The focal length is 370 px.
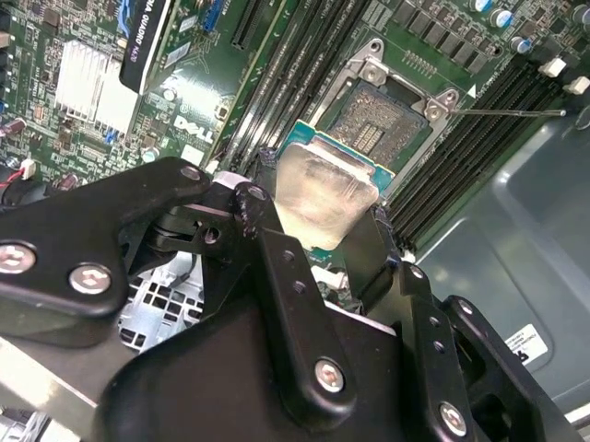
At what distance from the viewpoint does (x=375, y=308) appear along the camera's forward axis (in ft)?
0.380

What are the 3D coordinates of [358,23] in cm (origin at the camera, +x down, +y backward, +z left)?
(-10.6, -19.7, -3.5)

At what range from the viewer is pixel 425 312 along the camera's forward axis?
0.096 metres

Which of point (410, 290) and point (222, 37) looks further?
point (222, 37)

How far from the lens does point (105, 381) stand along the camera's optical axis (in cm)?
5.6

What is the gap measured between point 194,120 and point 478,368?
0.203 meters

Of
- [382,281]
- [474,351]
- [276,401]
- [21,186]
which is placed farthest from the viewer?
[21,186]

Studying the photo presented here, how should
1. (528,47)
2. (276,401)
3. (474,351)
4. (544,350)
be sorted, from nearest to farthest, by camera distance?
1. (276,401)
2. (474,351)
3. (544,350)
4. (528,47)

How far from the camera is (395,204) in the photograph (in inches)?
10.33

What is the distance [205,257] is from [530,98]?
215 millimetres

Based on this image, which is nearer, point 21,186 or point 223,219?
point 223,219

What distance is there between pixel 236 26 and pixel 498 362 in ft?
0.646

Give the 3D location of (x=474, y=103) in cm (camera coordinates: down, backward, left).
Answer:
(-7.1, -22.1, -11.0)

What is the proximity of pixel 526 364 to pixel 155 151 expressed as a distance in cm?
24.6

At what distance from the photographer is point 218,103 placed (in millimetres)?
225

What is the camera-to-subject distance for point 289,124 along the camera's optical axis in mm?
230

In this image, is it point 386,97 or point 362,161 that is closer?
point 362,161

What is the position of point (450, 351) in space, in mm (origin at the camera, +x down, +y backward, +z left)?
(31, -86, -37)

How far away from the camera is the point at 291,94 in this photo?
21.9cm

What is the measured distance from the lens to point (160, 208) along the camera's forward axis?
8.9 cm

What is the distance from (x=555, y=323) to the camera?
0.174 metres

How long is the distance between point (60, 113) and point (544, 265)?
29.8 cm

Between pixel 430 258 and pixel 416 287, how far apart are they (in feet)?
0.585
